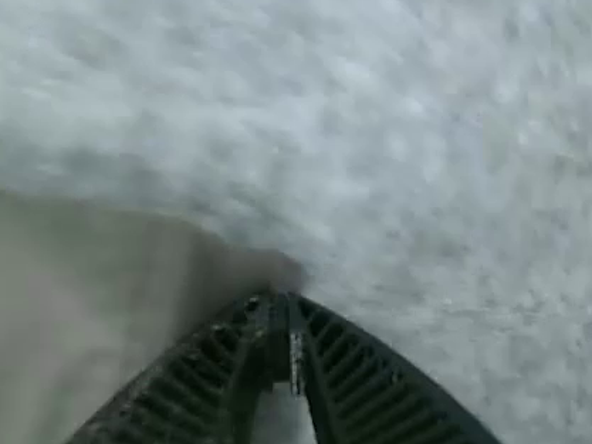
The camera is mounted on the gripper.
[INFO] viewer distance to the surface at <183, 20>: 13 centimetres
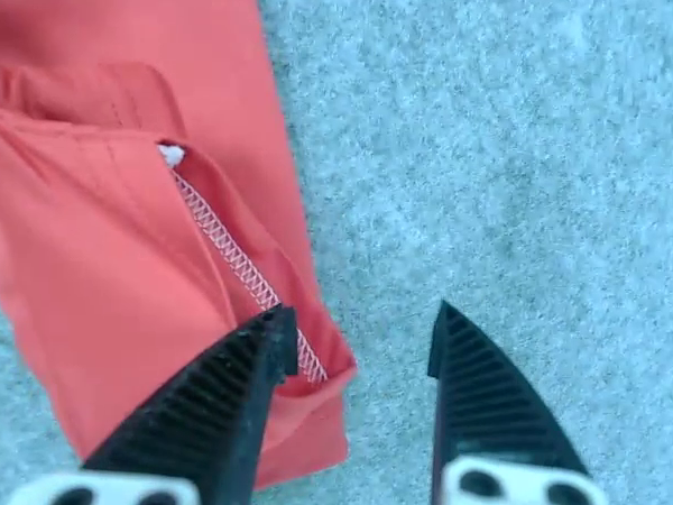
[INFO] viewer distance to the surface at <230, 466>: 8 centimetres
